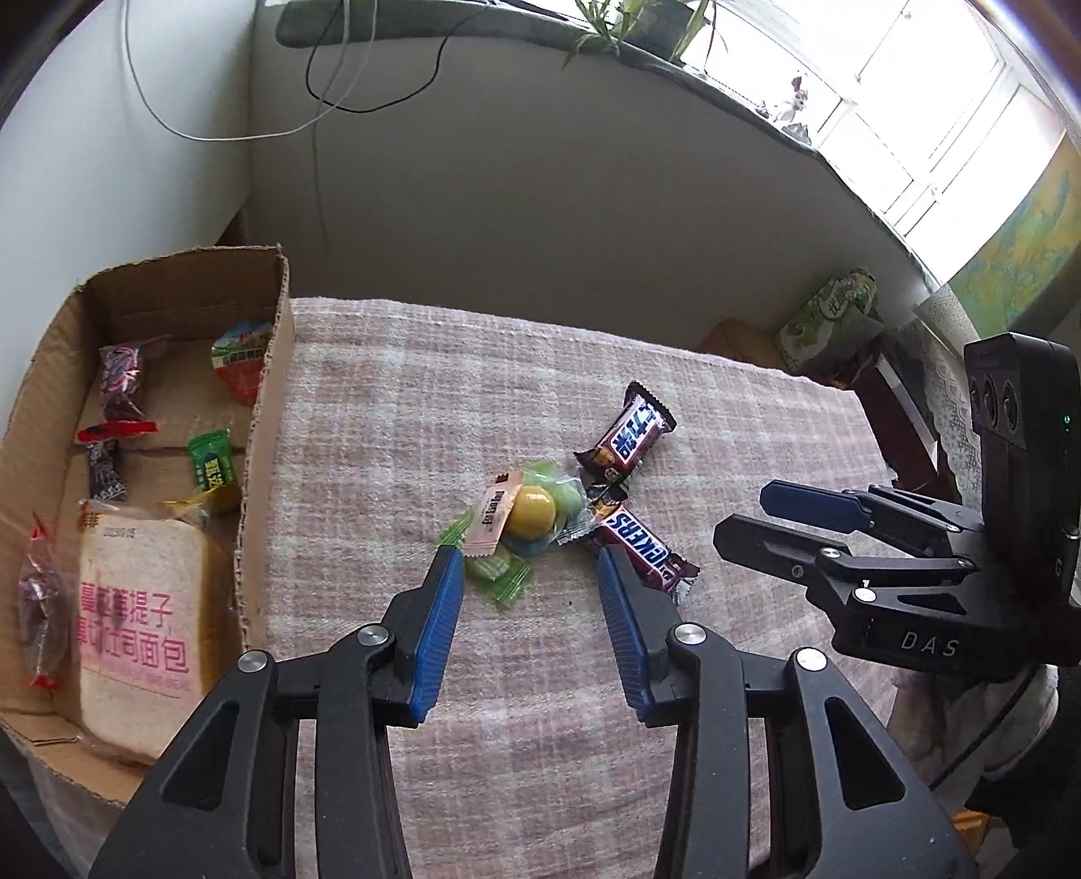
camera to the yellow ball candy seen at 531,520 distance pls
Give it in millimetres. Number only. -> 200
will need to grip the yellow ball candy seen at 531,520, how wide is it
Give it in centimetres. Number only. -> 2
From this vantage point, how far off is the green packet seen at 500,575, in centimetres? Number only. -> 20
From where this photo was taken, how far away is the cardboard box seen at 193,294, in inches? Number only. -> 7
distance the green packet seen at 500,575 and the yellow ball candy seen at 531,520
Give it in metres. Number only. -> 0.03
